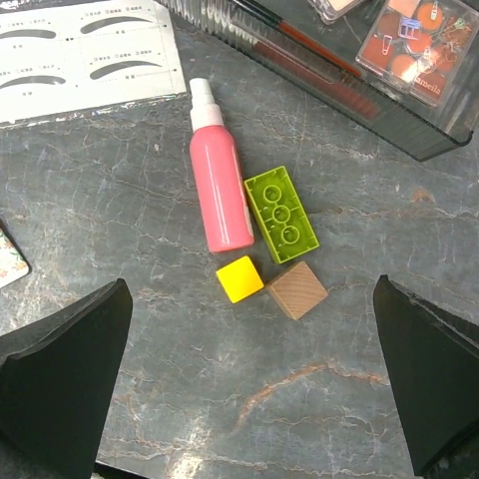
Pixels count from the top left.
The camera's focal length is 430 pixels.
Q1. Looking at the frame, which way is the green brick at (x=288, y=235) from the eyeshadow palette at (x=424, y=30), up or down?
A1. down

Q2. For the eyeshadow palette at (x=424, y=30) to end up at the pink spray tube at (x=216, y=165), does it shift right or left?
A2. left

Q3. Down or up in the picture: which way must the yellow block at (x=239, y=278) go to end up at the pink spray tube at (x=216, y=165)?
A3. up

